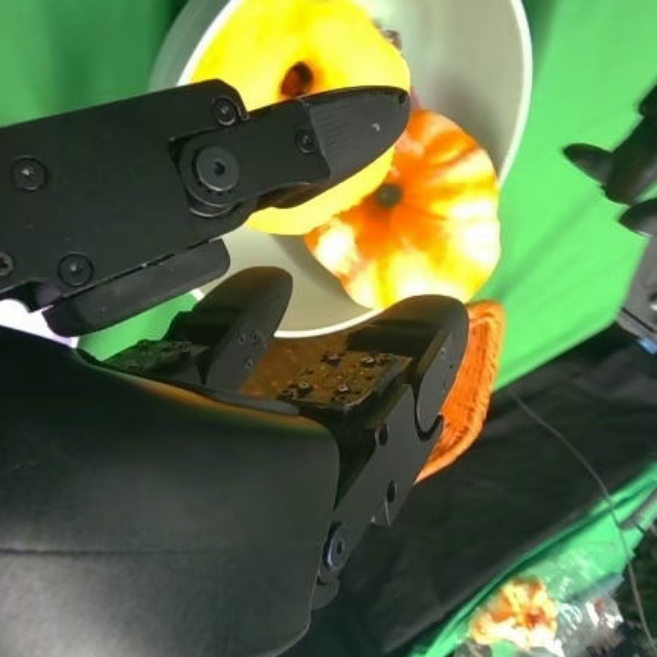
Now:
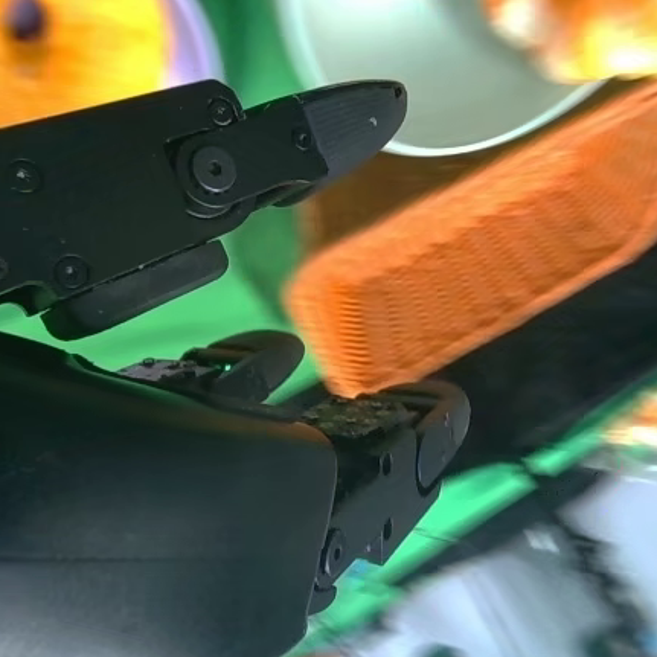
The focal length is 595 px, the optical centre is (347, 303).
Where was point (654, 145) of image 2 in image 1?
[466, 355]
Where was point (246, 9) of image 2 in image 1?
hidden
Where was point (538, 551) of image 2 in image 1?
out of view
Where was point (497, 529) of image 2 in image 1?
out of view
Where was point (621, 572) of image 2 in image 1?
out of view
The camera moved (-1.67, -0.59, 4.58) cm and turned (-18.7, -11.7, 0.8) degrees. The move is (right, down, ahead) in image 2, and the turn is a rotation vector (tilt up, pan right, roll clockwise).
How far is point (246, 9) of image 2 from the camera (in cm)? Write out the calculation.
Match in image 1: hidden, so can't triangulate
Estimated depth: about 26.7 cm
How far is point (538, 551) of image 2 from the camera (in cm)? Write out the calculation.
Match in image 1: out of view, so can't triangulate
Estimated depth: about 149.0 cm
